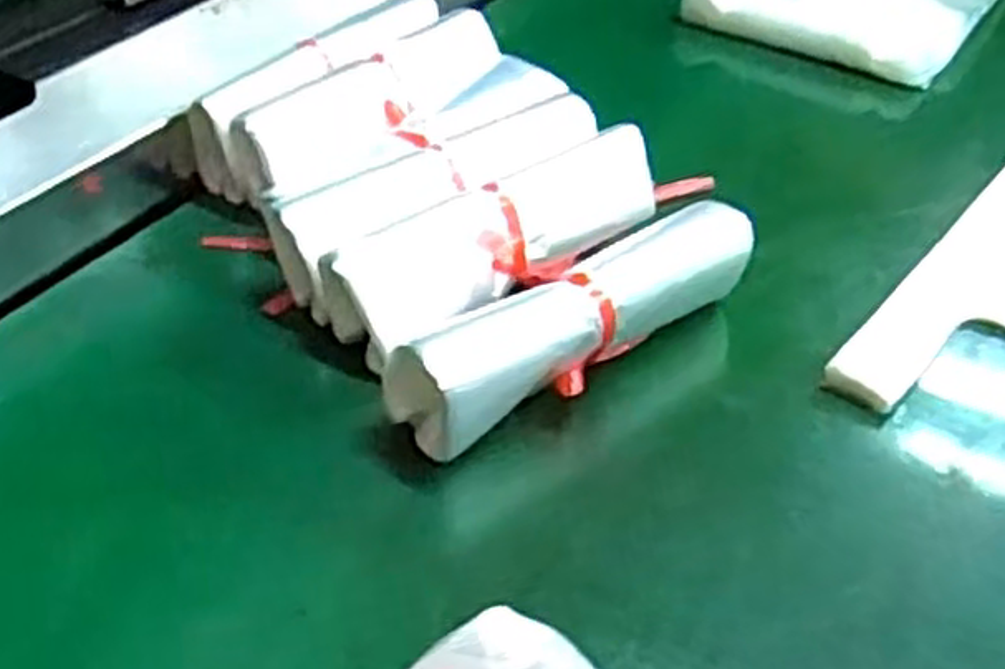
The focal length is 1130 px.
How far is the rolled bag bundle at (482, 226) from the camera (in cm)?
60.6
